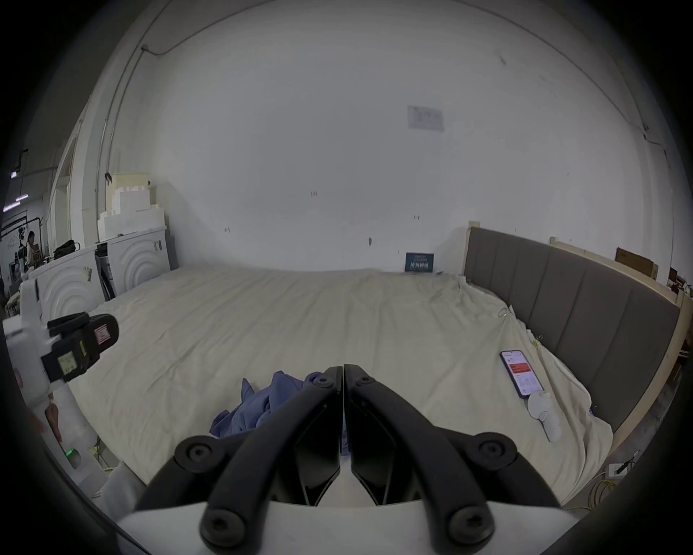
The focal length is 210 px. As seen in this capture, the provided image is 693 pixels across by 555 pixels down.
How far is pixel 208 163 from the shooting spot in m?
1.11

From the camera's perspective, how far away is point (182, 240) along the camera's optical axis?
131.6cm

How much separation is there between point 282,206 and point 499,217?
4.594 feet

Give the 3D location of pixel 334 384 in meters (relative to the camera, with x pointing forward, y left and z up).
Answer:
(0.086, 0.006, -0.048)

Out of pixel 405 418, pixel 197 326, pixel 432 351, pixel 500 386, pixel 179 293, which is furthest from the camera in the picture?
pixel 179 293

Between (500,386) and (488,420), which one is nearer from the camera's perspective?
(488,420)

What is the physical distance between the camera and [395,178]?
42.46 inches

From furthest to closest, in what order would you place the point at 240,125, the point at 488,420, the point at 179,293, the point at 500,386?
the point at 240,125 > the point at 179,293 > the point at 500,386 > the point at 488,420

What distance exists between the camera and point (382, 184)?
109.6 cm

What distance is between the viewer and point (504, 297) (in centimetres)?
65.8

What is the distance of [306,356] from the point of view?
493mm

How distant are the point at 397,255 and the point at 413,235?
15.3cm

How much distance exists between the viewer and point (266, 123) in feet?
3.30

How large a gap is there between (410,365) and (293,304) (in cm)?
48.4

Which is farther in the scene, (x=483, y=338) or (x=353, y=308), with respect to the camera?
(x=353, y=308)

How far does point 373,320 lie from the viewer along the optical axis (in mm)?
658

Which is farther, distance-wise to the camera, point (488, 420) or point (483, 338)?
point (483, 338)

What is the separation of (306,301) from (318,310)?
0.331 ft

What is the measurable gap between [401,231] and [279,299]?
2.586 feet

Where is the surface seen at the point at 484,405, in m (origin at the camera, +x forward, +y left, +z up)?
(0.312, -0.289, -0.266)

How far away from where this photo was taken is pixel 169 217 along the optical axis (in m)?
1.26

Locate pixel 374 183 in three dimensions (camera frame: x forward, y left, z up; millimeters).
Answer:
(1099, -158, 543)

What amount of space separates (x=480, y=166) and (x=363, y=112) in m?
0.79
